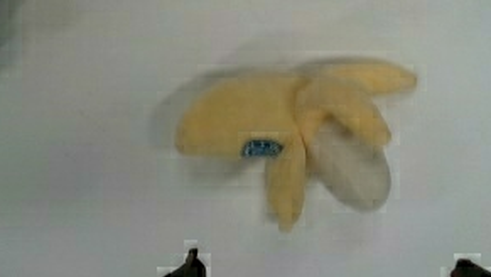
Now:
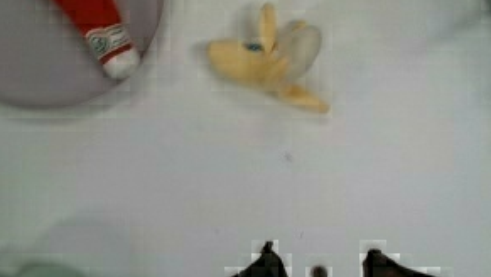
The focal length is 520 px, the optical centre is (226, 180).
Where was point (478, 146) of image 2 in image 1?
out of view
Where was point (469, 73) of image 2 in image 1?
out of view
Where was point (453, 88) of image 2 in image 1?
out of view
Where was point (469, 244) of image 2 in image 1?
out of view
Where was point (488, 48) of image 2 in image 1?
out of view
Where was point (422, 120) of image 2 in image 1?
out of view
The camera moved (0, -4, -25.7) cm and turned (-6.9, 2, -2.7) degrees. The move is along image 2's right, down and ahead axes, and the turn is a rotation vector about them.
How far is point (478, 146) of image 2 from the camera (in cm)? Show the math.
In image 1: out of view, so can't triangulate
Estimated depth ≈ 52.3 cm
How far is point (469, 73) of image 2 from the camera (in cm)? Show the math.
In image 1: out of view, so can't triangulate
Estimated depth ≈ 52.3 cm
